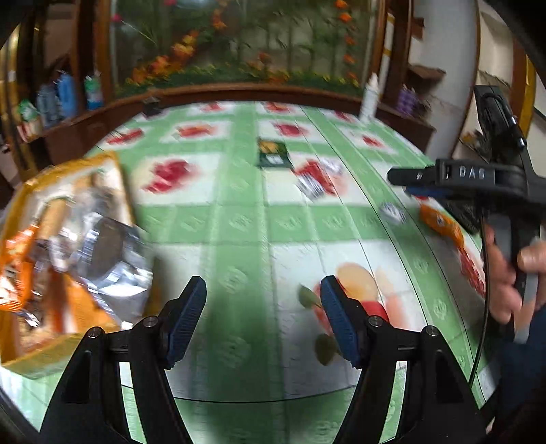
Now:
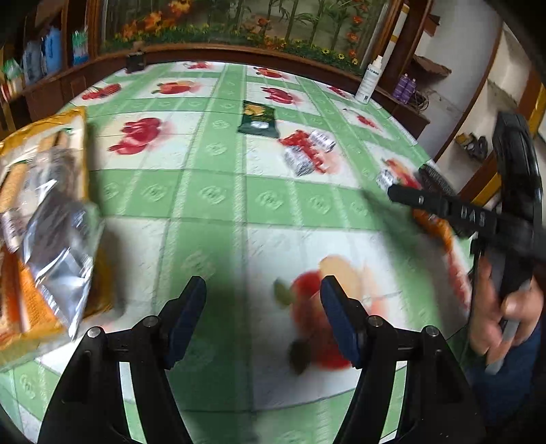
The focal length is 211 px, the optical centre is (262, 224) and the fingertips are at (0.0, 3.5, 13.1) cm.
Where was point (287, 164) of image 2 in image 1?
[301, 191]
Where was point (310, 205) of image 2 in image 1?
[324, 223]
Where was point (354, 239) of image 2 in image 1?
[366, 247]
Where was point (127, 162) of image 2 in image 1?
[162, 199]
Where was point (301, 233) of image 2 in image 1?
[319, 246]
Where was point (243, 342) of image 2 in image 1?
[274, 340]
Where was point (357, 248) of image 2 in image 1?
[370, 255]
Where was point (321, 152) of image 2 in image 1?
[331, 177]
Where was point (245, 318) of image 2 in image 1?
[275, 320]
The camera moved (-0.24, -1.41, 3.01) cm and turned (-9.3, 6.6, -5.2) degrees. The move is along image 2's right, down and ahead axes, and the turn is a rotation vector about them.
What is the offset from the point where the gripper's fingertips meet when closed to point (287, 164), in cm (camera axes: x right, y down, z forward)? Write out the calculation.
Match in image 1: (301, 191)
Lens distortion: small
With the camera's turn undone = (301, 191) rotated by (9.3, -6.6, 5.2) degrees = (282, 158)
Disparity in y = 158 - 164 = -6 px, too small to triangulate
Depth by eye ~ 22.3 cm
Right of the camera ~ 2.7 cm
Down from the camera ~ -6.5 cm
Offset = (right, down, depth) - fingertips = (2.7, -6.5, 22.3) - (0.0, 3.5, 13.1) = (2.7, -10.0, 9.2) cm
If I closed now, would that point be between the fingertips? no
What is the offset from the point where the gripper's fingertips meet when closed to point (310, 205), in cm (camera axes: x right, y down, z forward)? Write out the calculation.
Match in image 1: (324, 223)
Lens distortion: too large to triangulate
Depth by eye ~ 19.4 cm
Right of the camera = (x - centre x) * depth / focal length = (310 - 262) * 19.4 / 211 = 4.4 cm
Down from the camera = (y - centre y) * depth / focal length = (205 - 224) * 19.4 / 211 = -1.7 cm
Offset = (right, down, depth) - fingertips = (4.4, -1.7, 19.4) - (0.0, 3.5, 13.1) = (4.4, -5.2, 6.3) cm
If I closed now, would that point be between the fingertips? no
